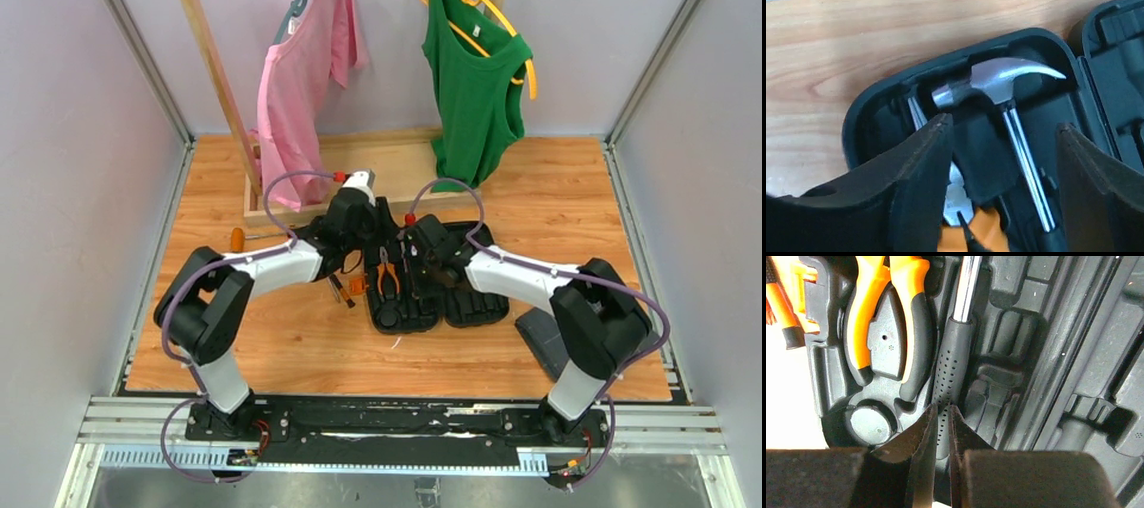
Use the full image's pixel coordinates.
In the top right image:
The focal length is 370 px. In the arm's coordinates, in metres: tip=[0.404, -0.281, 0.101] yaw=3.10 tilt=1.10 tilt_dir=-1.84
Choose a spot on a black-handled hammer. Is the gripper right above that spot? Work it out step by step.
Black-handled hammer: at (996, 82)
Spot straight below the gripper: (959, 131)
Offset right in the picture ~ 0.016 m
Offset up in the picture ~ 0.027 m
Picture right, in the arm's axes = (cos(yaw), sin(yaw)) = (cos(3.10), sin(3.10)) = (-0.999, 0.042)
Picture up, in the arm's axes = (-sin(yaw), cos(yaw)) = (-0.042, -0.999)
Move = offset right * picture right + offset up * picture up = 0.016 * (-0.999, 0.042) + 0.027 * (-0.042, -0.999) = (-0.017, -0.026) m
New position = tip + move = (0.404, -0.281) + (-0.017, -0.026) = (0.387, -0.307) m
Distance to move = sqrt((-0.017)**2 + (-0.026)**2) = 0.031 m
Lined up (within 0.02 m)? 0.031 >= 0.02, so no
